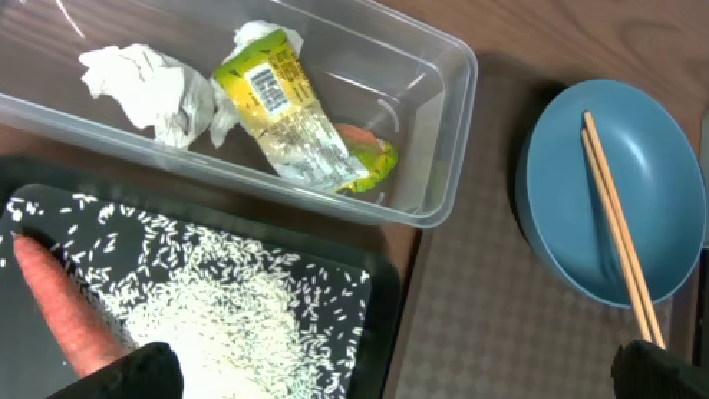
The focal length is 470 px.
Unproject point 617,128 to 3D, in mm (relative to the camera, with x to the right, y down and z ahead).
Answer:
(260, -70, 437)

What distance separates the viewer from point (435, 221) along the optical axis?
0.29 metres

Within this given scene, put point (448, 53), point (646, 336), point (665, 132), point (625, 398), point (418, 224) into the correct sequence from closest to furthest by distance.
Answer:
point (625, 398) → point (418, 224) → point (448, 53) → point (646, 336) → point (665, 132)

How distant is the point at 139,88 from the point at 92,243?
0.351 feet

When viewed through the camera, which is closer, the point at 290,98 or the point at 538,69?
the point at 290,98

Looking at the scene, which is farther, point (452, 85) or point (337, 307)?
point (337, 307)

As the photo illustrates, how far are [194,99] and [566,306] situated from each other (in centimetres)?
35.2

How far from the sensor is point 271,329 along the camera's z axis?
0.34 m

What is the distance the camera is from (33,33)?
33.6 cm

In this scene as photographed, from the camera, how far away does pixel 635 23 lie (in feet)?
1.62

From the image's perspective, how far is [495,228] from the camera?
1.324 feet

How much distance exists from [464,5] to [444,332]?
0.989 ft

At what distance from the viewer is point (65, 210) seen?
32.1cm

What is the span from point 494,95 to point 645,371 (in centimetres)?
37.7

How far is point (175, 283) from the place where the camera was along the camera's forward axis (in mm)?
330

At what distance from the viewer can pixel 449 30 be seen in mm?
428

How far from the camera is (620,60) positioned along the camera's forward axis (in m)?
0.48

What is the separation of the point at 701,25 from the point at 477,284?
1.446 ft

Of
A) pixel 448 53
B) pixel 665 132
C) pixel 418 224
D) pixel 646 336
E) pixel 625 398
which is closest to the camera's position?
pixel 625 398

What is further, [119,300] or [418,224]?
[119,300]

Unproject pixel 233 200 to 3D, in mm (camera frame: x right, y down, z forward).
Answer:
(-88, 1, 350)

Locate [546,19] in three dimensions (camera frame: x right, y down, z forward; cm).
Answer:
(19.6, -18.4, 46.1)

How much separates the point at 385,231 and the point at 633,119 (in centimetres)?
27.0
